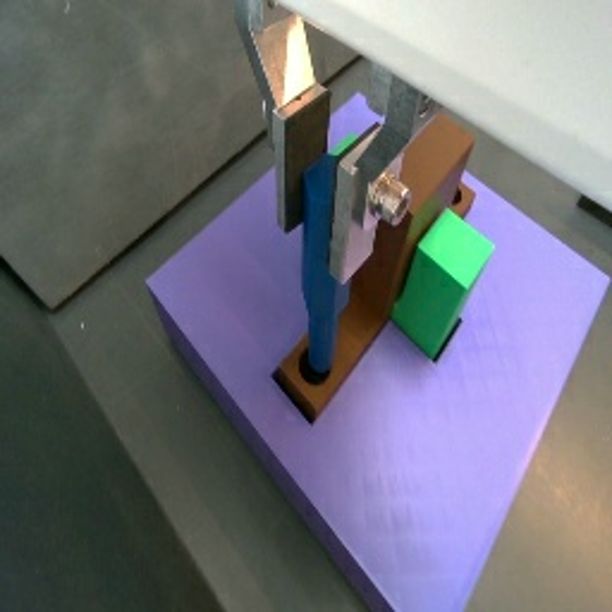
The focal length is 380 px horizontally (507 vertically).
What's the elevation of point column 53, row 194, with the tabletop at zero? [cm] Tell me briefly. Its height is 4.7cm.
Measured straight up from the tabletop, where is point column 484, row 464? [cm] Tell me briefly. It's 5.4cm up.
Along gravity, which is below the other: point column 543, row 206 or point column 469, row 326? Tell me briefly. Point column 543, row 206 is lower.
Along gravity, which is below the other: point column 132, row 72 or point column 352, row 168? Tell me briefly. It's point column 132, row 72.
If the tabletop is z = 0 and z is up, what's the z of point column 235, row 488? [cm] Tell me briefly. Its height is 0.0cm.
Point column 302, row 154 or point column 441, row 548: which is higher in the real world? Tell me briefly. Point column 302, row 154 is higher.
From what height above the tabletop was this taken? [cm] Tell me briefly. The camera is at 25.6cm.
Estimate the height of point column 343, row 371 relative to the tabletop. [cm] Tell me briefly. Its height is 6.3cm.
